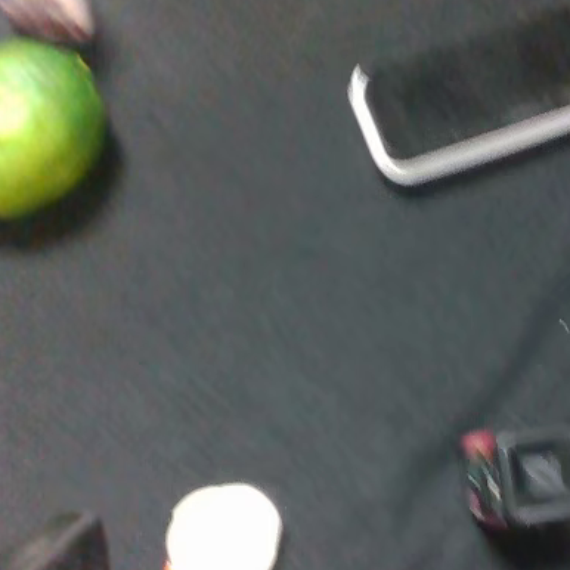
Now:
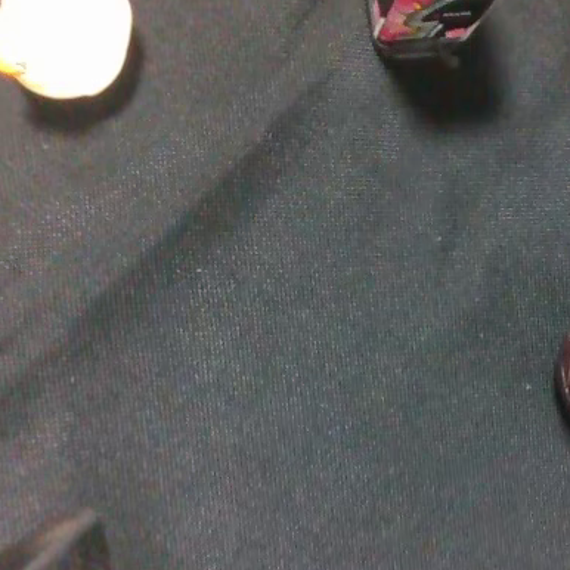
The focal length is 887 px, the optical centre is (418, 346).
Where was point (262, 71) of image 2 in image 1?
[378, 546]
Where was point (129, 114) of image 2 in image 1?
out of view
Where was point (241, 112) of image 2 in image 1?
out of view
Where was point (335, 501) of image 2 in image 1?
out of view
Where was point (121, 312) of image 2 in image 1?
out of view
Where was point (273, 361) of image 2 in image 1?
out of view
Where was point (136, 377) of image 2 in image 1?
out of view
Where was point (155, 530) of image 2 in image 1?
out of view
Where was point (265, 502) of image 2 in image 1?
out of view
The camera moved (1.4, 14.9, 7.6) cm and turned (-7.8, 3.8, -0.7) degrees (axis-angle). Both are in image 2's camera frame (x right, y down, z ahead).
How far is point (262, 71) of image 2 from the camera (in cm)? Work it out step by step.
Same point in image 1: (378, 546)
Lens distortion: small
Corrected for the turn = (378, 546) rotated by (7.8, -3.8, 0.7) degrees = (318, 422)
Parallax in y = 422 - 71 = 351 px
Pixels from centre = 422 - 346 = 76 px
Depth = (focal length · move down - pixels from centre · move ahead) / parallax = (887 · 14.9 - 76 · 7.6) / 351 = (13216.3 - 577.6) / 351 = 12638.7 / 351 = 36.0 cm
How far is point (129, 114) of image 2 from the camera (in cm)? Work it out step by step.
Same point in image 1: out of view, so can't triangulate
Depth ≈ 35.3 cm
